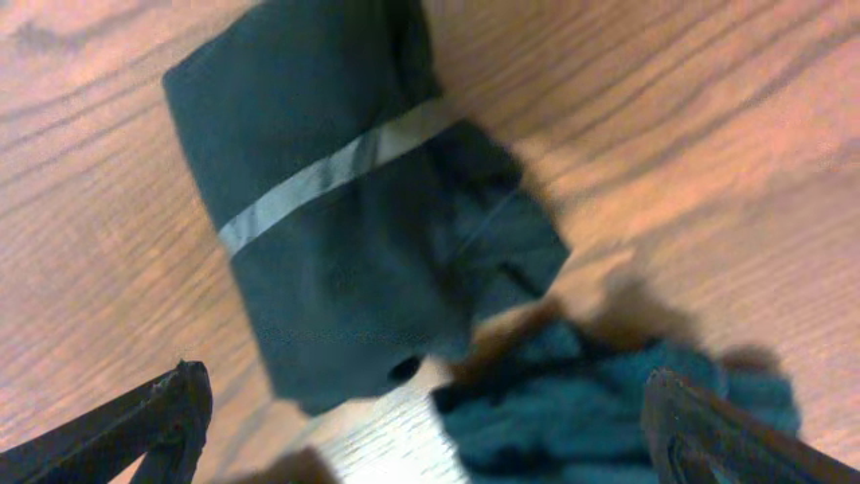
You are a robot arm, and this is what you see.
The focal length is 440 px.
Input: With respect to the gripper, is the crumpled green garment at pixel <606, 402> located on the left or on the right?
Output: Right.
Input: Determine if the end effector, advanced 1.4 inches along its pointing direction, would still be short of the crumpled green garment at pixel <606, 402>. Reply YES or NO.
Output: YES.
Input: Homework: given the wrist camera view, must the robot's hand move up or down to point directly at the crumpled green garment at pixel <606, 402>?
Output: Down.
